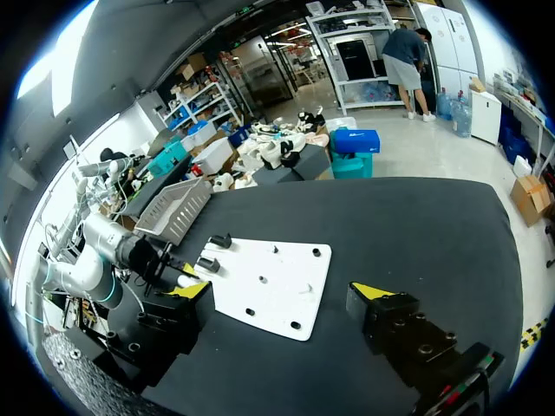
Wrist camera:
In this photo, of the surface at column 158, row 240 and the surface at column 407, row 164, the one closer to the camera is the surface at column 158, row 240.
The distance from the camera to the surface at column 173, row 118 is 3.82 meters.
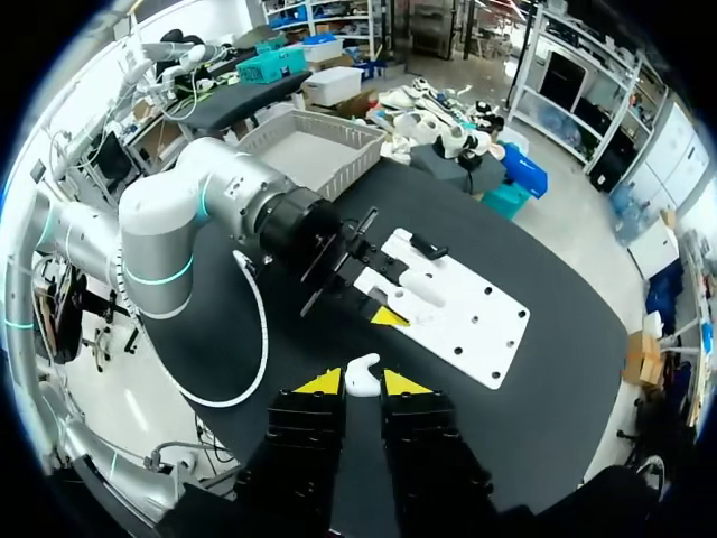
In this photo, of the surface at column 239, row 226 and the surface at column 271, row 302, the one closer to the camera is the surface at column 239, row 226.
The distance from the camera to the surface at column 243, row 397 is 0.32 meters.
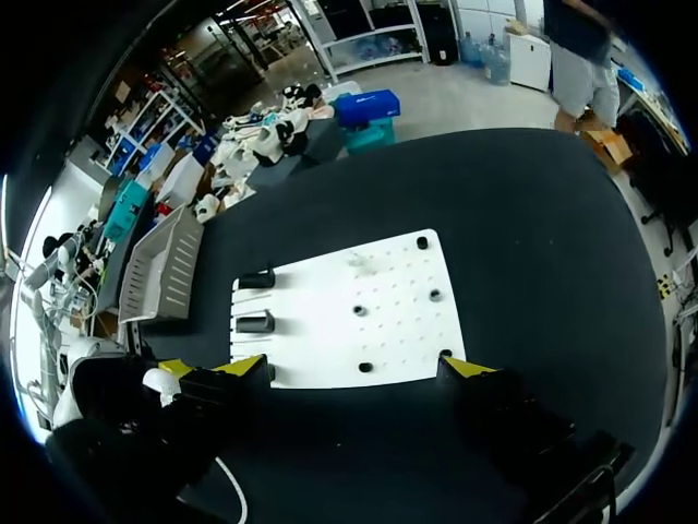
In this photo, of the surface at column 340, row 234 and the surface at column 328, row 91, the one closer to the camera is the surface at column 340, row 234.
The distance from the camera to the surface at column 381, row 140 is 1.01 meters.
